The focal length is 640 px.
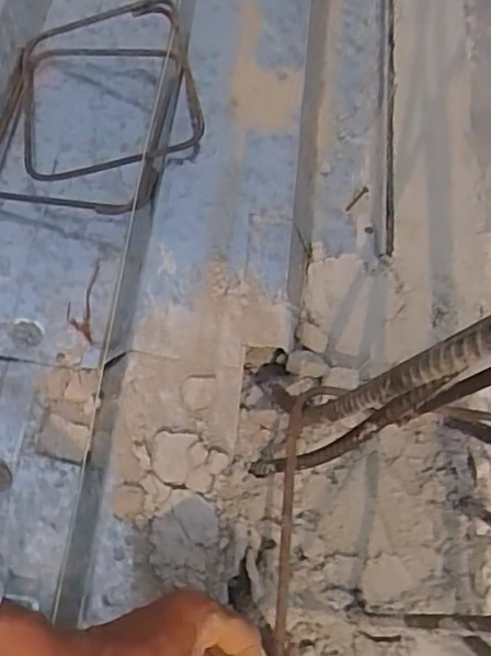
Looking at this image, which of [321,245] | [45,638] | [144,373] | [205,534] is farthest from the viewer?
[321,245]

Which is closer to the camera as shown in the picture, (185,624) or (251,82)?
(185,624)

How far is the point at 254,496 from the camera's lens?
493mm

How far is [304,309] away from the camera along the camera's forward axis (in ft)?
1.993

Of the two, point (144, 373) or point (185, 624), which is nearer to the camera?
point (185, 624)

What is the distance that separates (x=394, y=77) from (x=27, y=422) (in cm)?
56.6

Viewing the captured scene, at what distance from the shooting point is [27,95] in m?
0.709

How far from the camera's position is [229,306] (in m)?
0.567

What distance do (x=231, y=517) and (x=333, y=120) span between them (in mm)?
480

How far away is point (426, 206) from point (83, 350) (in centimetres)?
38.1

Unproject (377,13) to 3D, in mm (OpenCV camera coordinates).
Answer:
(160, -387, 850)

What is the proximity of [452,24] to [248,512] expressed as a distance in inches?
25.38

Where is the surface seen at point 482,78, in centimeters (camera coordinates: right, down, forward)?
(36.1, -38.1, 106.6)

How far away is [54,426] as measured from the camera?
53.4 centimetres

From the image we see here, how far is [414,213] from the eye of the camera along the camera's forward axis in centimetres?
69.1

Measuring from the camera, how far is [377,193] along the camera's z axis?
0.705 meters

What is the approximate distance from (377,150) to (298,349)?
0.289 meters

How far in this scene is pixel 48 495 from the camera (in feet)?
1.707

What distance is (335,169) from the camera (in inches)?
28.66

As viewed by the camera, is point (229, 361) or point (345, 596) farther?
point (229, 361)

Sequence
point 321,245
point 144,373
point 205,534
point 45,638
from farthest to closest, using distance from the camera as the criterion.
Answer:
1. point 321,245
2. point 144,373
3. point 205,534
4. point 45,638

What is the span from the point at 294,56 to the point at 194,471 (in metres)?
0.473

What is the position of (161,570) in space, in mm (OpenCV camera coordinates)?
(-61, 177, 453)
